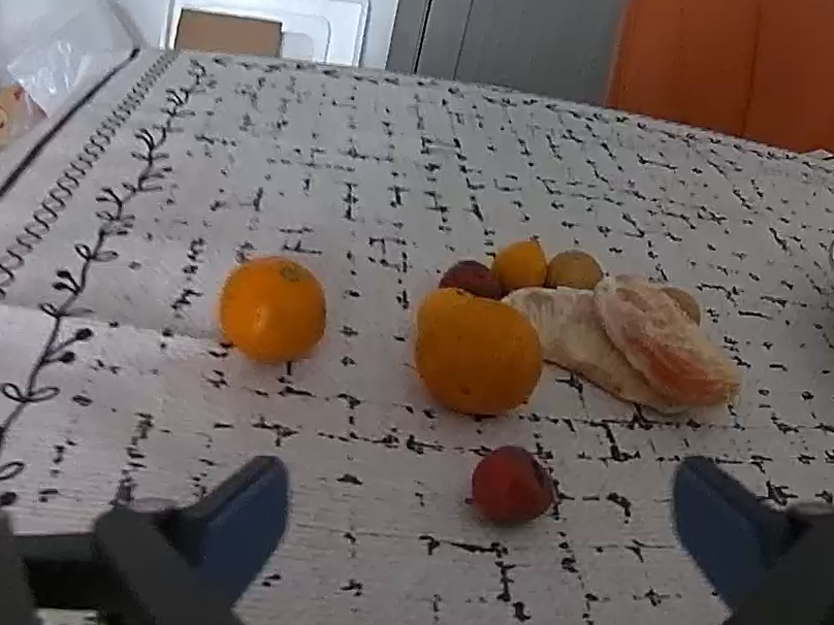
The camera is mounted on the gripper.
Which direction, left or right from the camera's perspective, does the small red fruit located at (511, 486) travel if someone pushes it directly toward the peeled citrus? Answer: right
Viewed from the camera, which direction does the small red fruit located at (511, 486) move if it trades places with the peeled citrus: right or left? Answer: right
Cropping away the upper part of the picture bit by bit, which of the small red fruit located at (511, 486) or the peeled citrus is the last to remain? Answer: the small red fruit
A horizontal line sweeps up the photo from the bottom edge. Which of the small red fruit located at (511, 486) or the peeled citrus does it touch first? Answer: the small red fruit
